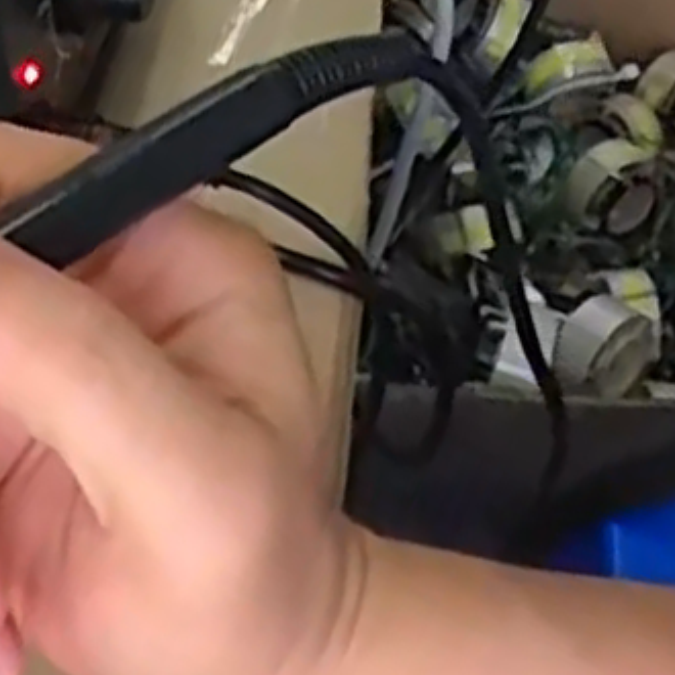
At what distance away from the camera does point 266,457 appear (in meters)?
0.209

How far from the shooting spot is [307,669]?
23.8 cm

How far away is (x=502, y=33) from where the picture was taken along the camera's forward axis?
964 millimetres

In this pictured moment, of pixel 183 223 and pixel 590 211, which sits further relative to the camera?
pixel 590 211

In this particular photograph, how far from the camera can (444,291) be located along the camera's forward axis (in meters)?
0.861

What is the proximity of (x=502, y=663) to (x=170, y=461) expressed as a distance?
3.84 inches

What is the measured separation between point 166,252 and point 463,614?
0.303 ft

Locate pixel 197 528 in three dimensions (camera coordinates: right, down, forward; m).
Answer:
(-0.021, 0.028, 0.198)

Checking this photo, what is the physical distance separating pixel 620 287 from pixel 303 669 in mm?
637

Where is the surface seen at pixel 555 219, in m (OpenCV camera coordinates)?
(0.147, -0.079, 0.913)

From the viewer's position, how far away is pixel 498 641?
0.853 ft

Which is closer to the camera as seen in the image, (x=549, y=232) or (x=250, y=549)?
(x=250, y=549)

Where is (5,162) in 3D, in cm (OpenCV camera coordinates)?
(-5.4, -2.9, 21.5)

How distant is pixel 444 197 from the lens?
0.903 m

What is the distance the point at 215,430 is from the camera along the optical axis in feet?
0.650

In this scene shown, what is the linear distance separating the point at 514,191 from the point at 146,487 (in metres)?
0.758

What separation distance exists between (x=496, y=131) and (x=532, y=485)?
0.378 metres

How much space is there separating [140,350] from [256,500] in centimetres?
3.0

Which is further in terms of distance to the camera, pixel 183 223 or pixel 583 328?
pixel 583 328

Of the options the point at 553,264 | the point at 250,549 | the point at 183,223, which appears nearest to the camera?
the point at 250,549

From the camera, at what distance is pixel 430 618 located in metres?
0.255

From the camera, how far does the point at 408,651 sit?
0.830 feet

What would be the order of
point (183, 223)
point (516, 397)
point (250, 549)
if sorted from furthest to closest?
1. point (516, 397)
2. point (183, 223)
3. point (250, 549)
